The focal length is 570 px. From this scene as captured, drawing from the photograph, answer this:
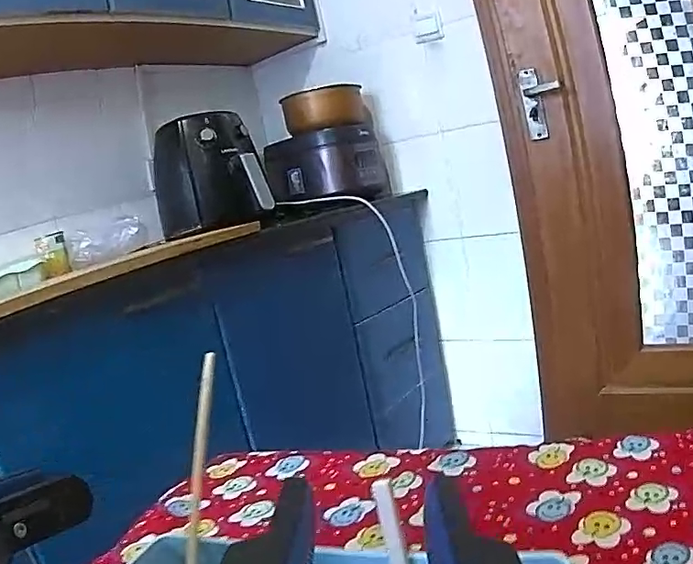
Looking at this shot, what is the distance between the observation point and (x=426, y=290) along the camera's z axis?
5.182 ft

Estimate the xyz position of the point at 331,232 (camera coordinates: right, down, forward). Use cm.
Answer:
(-3.4, -11.0, 125.2)

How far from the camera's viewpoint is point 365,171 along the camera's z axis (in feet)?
4.787

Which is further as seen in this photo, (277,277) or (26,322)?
(277,277)

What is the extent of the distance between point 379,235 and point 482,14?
64.6cm

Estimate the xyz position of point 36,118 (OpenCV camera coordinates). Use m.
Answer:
(-0.752, -0.418, 1.187)

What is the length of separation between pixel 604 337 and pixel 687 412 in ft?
0.991

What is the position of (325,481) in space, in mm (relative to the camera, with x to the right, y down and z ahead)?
(-19, 176, 477)

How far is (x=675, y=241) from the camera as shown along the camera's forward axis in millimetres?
1188

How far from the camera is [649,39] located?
1.103 m

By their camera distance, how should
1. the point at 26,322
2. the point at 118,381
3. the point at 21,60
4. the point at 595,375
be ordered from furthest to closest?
the point at 595,375
the point at 21,60
the point at 118,381
the point at 26,322

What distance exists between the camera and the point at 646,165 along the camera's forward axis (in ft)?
3.889

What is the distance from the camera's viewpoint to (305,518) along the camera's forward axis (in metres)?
0.104

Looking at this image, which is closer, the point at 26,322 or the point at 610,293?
the point at 26,322

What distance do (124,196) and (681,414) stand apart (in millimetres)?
1553

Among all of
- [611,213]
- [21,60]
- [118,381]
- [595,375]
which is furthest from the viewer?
[595,375]

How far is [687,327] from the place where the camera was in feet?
3.977

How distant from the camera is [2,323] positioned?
0.656 m

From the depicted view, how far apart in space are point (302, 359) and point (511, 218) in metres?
0.683

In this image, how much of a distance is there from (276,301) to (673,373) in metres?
0.991

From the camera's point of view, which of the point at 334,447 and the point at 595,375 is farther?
the point at 595,375

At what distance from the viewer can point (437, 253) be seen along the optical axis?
5.207ft

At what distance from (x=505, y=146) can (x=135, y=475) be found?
44.71 inches
